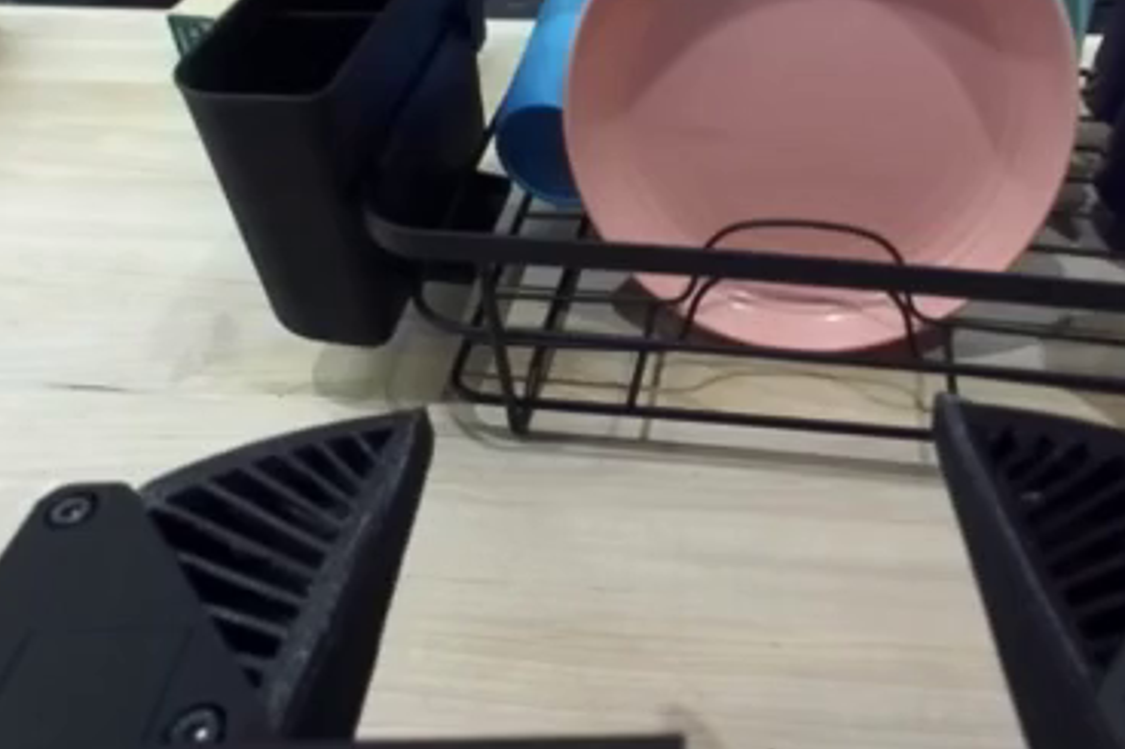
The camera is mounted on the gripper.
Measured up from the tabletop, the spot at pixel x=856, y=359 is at 0.6 inches.
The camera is 11.2 inches above the tabletop.
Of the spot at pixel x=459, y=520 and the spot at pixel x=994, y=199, the spot at pixel x=994, y=199 is higher.
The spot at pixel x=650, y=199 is 2.0 inches above the tabletop.
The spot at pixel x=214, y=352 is 0.0 inches above the tabletop.
